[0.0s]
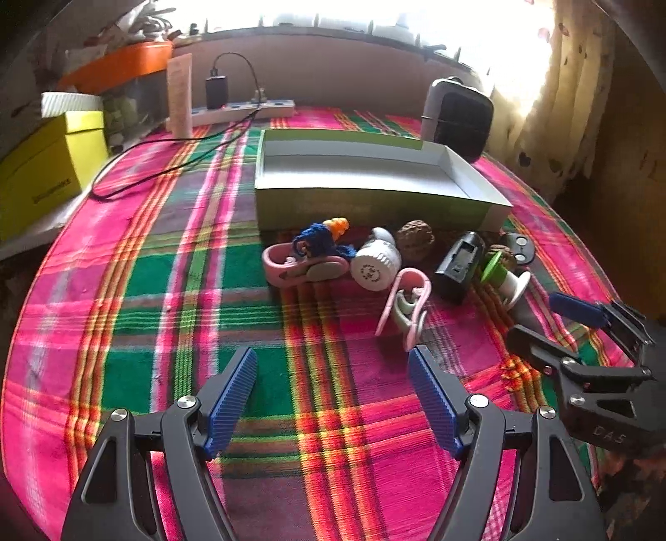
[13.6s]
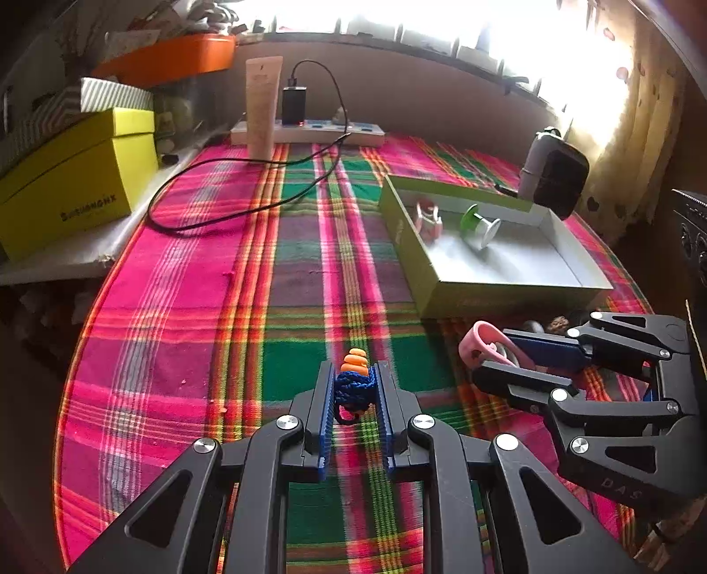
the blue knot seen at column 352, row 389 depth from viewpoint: 106 mm
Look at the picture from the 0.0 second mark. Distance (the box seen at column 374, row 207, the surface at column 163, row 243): 165 mm
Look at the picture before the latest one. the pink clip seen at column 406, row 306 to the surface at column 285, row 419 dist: 88 mm
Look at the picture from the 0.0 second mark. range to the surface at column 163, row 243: 165 mm
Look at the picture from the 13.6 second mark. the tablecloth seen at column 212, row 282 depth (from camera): 176 mm
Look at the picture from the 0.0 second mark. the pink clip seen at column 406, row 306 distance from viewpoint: 140 mm
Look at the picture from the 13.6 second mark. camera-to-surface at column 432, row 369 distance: 156 mm
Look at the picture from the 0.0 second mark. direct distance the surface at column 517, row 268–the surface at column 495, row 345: 92 mm
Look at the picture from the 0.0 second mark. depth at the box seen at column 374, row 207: 183 mm
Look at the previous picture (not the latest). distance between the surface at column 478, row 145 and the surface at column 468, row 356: 364 mm
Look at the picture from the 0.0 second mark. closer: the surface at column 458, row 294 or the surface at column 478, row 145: The surface at column 458, row 294
